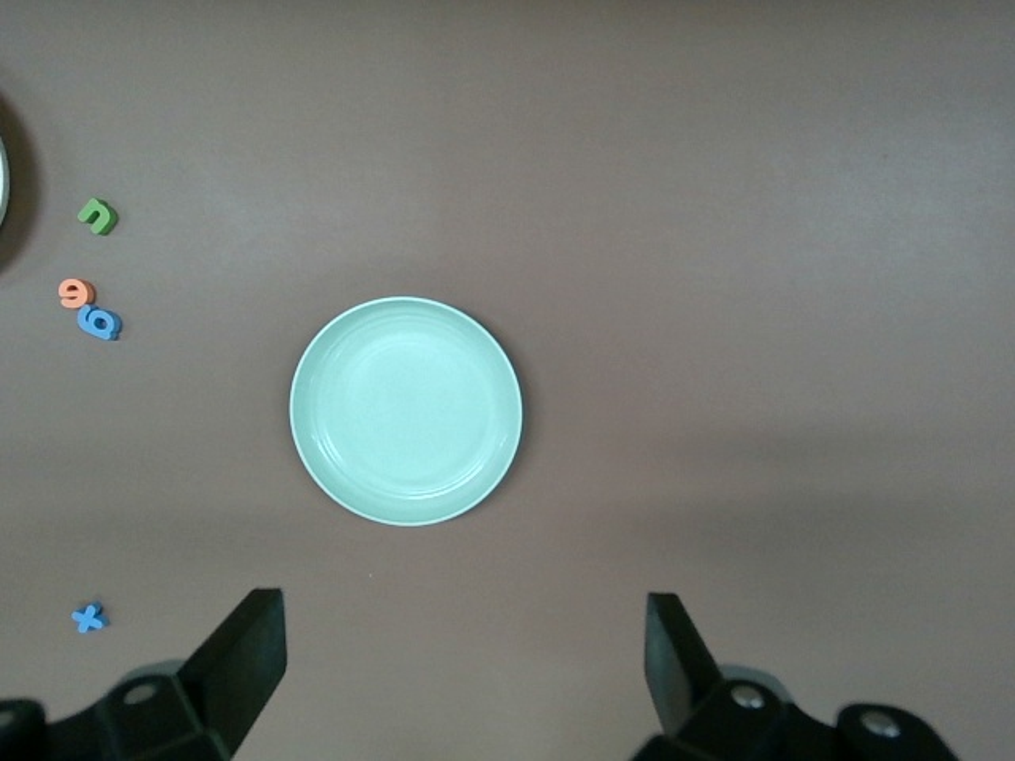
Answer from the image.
Determine the physical width of the green plate seen at <406, 395>. (in meters) Reply in plain English. Answer: Around 0.199 metres, I'd say.
